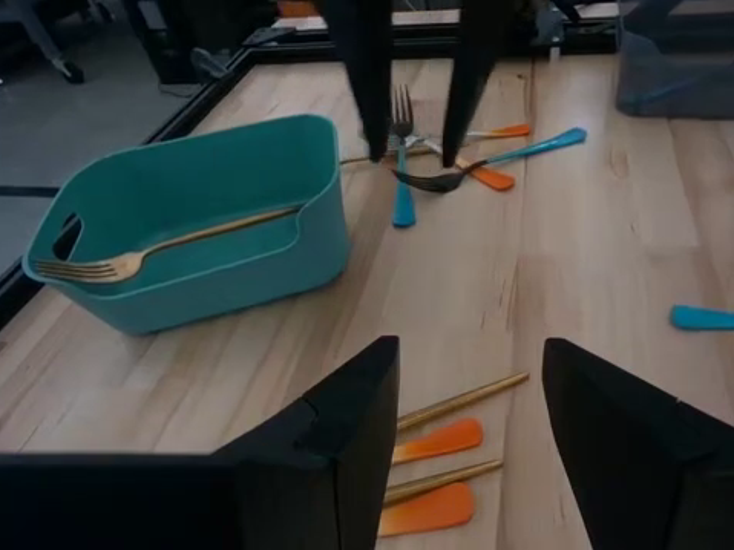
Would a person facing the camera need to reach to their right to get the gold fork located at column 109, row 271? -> Yes
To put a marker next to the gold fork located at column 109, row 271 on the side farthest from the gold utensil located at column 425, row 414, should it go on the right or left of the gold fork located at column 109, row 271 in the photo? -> Left
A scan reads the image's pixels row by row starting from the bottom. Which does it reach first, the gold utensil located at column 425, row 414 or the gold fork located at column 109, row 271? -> The gold utensil
